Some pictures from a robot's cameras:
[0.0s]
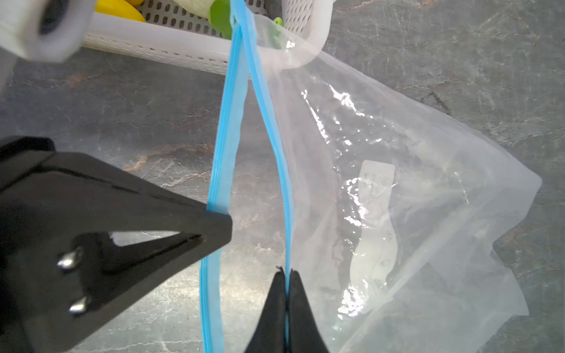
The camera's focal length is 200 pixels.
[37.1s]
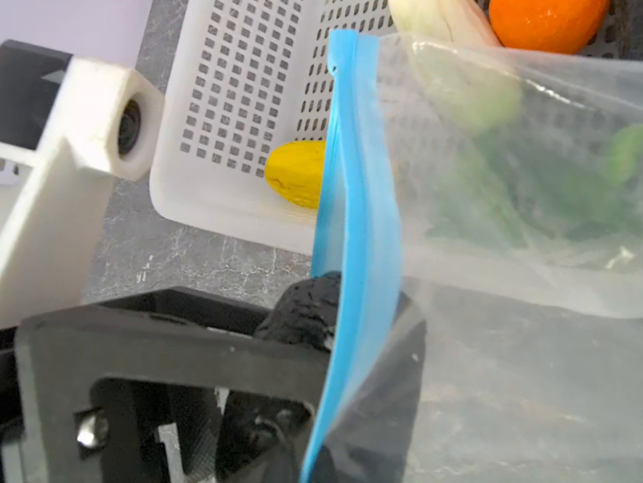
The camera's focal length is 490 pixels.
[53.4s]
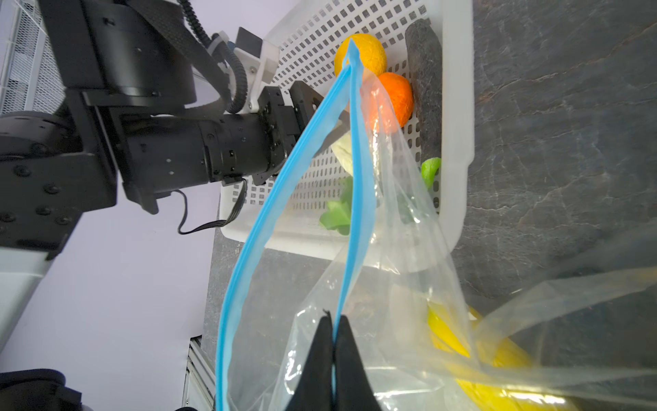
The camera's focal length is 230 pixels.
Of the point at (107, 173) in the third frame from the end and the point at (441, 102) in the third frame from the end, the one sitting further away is the point at (441, 102) in the third frame from the end.
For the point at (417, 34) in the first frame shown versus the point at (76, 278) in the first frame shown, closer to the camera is the point at (76, 278) in the first frame shown.
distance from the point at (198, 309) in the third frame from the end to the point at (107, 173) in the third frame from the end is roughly 7.7 inches
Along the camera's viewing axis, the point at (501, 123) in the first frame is 11.6 inches out.
